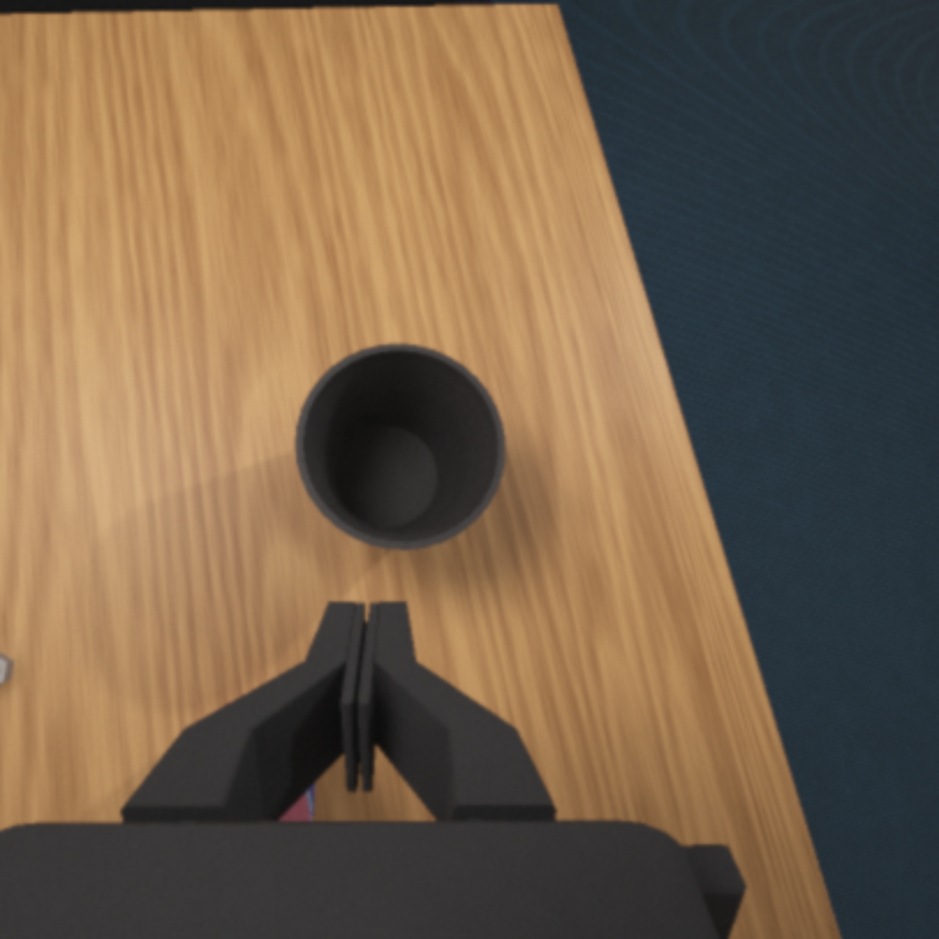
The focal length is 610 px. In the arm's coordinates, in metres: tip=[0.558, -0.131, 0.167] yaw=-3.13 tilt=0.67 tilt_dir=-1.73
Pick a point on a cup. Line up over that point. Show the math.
Cup: pixel (401, 447)
Spot straight below the gripper: (347, 611)
Gap right in the image ≈ 0.024 m
Gap up in the image ≈ 0.081 m
Image right, in the arm's axes = (cos(yaw), sin(yaw)) = (cos(-3.13), sin(-3.13)) = (-1.000, -0.012)
Image up, in the arm's axes = (-sin(yaw), cos(yaw)) = (0.012, -1.000)
Move = gap right · image right + gap up · image up = 0.024 · (-1.000, -0.012) + 0.081 · (0.012, -1.000) = (-0.023, -0.081) m
Target = tip + move = (0.558, -0.131) + (-0.023, -0.081) = (0.535, -0.212) m
Distance to move = √((-0.023)² + (-0.081)²) = 0.084 m
Lined up to begin with (within 0.02 m)? 0.084 ≥ 0.02, so no
